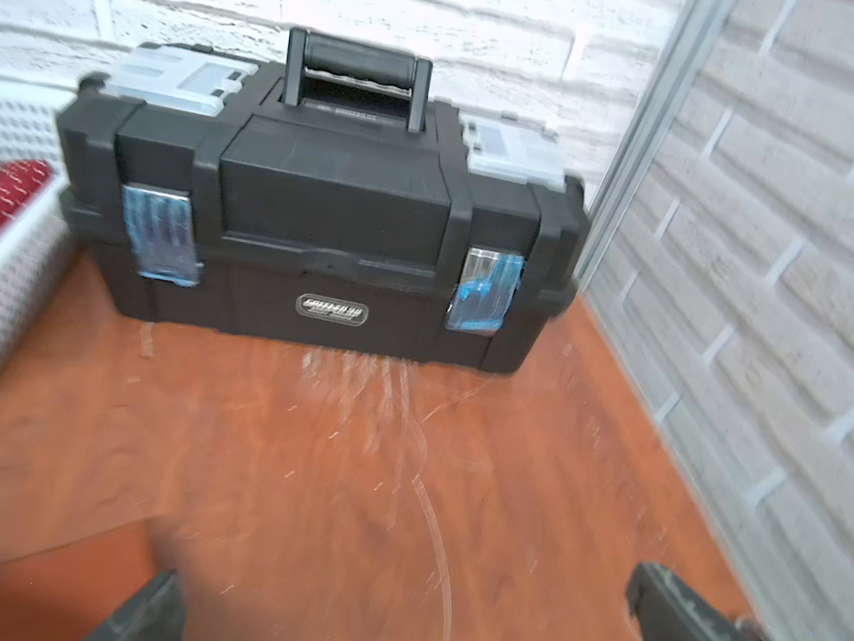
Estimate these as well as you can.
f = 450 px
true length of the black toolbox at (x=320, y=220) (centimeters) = 38.2
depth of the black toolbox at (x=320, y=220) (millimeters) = 339
